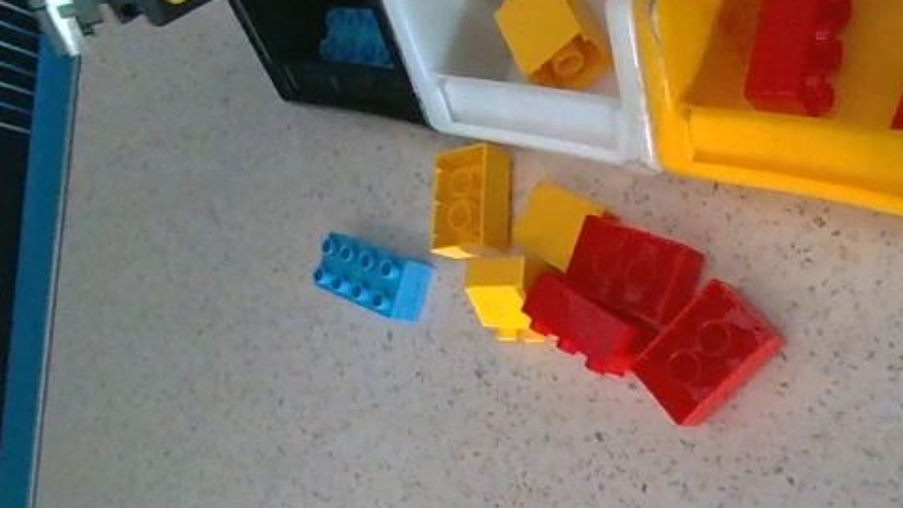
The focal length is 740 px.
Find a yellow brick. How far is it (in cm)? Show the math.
Pixel: (550, 25)
Edges: (520, 68), (588, 5)
Size in pixels = √((588 - 520)² + (68 - 5)²) = 93 px
True size ≈ 4.2 cm
Distance from the camera = focal length · true size / size in pixels = 740 · 4.2 / 93 = 33.4 cm
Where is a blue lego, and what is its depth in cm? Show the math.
Pixel: (378, 280)
Edges: (362, 304), (382, 249)
Size in pixels = √((382 - 362)² + (304 - 249)²) = 59 px
True size ≈ 3.0 cm
Distance from the camera = focal length · true size / size in pixels = 740 · 3.0 / 59 = 37.6 cm
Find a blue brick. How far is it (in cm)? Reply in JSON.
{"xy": [352, 33], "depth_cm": 39.7}
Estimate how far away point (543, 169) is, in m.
0.346
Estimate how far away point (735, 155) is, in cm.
25.4
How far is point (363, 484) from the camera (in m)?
0.394
